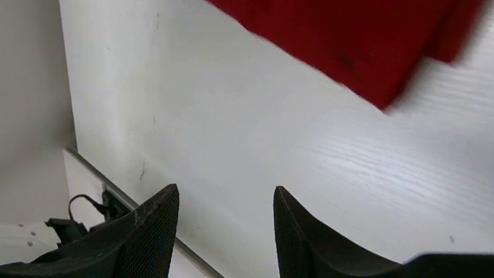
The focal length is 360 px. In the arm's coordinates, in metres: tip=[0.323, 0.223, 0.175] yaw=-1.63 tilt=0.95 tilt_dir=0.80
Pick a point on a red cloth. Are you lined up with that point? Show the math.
Red cloth: pixel (359, 3)
Where the gripper would land if lowered straight down: (394, 127)
Gap right in the image: about -0.029 m
Gap up in the image: about 0.082 m
Image right, in the arm's axes = (cos(yaw), sin(yaw)) = (cos(-1.63), sin(-1.63)) = (-0.059, -0.998)
Image up, in the arm's axes = (-sin(yaw), cos(yaw)) = (0.998, -0.059)
Move = gap right * image right + gap up * image up = -0.029 * (-0.059, -0.998) + 0.082 * (0.998, -0.059) = (0.084, 0.024) m
Goal = tip + move = (0.323, 0.223) + (0.084, 0.024) = (0.407, 0.247) m
Distance to move = sqrt(0.084^2 + 0.024^2) = 0.087 m
Lined up (within 0.02 m)? 0.087 >= 0.02, so no
